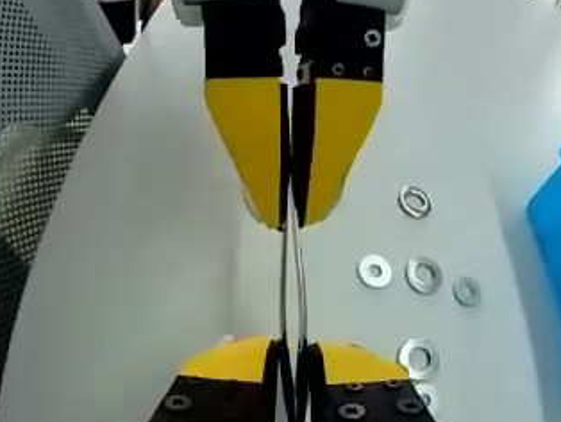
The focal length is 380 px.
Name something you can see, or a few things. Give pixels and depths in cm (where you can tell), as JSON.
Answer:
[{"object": "tweezers", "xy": [293, 270]}, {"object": "washers", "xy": [424, 274], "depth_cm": 17.0}]

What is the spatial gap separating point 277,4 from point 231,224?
0.339 ft

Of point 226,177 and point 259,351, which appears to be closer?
point 259,351

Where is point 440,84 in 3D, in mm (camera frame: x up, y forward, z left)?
(97, 267, -126)

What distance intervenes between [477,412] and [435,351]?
0.037 m

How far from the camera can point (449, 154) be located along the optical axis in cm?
22.2

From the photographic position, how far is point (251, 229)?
0.171 meters

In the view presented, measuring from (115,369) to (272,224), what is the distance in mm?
84

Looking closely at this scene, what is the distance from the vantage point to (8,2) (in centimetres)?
14.8

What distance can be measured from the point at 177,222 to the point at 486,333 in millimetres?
154

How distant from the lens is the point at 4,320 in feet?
0.484

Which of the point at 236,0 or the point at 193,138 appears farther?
the point at 193,138

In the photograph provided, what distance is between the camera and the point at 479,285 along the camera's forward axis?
0.560 ft

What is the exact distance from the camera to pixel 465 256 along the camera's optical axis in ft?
0.590

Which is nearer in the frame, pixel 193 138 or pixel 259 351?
pixel 259 351

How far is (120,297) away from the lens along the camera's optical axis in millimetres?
143

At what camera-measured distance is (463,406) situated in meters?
0.134

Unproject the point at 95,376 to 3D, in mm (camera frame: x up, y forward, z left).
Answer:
(-65, 123, 70)
